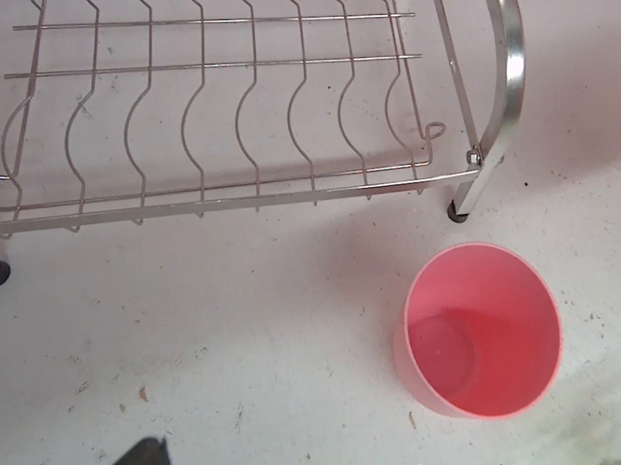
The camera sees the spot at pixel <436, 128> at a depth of 38.2 centimetres.
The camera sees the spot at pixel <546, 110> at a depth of 38.7 centimetres.
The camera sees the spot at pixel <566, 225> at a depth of 35.4 centimetres.
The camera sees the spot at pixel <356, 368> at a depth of 32.7 centimetres.
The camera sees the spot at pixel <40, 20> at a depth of 41.9 centimetres.
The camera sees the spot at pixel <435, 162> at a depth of 37.3 centimetres.
